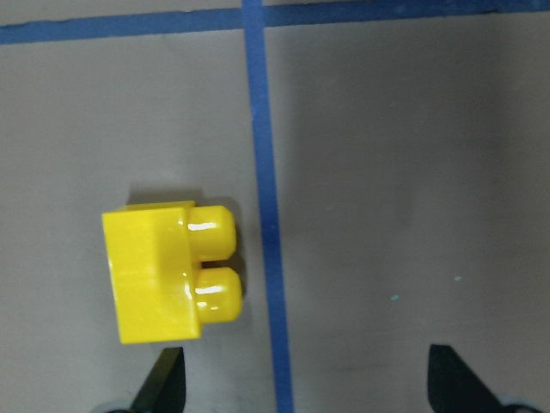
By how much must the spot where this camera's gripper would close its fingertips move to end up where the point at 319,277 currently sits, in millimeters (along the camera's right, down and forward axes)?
(10, -20, 55)

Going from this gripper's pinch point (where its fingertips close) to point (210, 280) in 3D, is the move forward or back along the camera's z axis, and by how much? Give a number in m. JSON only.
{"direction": "forward", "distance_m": 0.029}

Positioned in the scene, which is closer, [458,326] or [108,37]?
[108,37]

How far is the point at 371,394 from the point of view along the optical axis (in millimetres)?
225

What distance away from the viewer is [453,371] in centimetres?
12.4

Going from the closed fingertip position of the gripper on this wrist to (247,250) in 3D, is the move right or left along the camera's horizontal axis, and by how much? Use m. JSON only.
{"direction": "left", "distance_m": 0.028}

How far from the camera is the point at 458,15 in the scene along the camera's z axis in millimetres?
198

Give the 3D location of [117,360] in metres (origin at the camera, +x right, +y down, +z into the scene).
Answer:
(-0.088, 0.084, 0.220)

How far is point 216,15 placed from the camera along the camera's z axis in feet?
0.64

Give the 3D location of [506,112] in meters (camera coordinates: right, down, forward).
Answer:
(0.118, -0.049, 0.205)

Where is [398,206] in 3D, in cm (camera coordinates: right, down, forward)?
(6.4, -0.1, 21.1)

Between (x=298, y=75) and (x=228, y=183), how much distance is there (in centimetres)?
6.6

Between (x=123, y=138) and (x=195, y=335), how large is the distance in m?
0.10

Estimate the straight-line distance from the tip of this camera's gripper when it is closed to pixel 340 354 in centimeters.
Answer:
6.9

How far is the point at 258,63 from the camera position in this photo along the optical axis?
19.9cm

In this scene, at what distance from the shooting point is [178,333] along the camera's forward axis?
18.8cm

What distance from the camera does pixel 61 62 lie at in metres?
0.20

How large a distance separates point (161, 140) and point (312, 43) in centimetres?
9.0

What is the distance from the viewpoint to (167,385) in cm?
12.2

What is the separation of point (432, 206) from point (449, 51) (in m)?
0.08

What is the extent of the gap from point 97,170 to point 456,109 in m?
0.19

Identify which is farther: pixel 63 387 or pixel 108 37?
pixel 63 387

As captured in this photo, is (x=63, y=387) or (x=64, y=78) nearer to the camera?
(x=64, y=78)

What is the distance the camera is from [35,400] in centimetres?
22.1

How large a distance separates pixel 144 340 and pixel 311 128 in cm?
13.1
